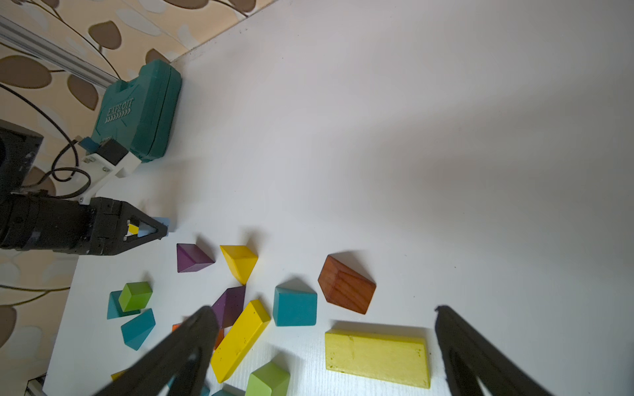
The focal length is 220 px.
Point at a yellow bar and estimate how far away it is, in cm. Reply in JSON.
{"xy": [386, 358], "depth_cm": 18.6}
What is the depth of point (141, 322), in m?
0.349
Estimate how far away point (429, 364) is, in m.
0.183
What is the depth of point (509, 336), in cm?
16.5
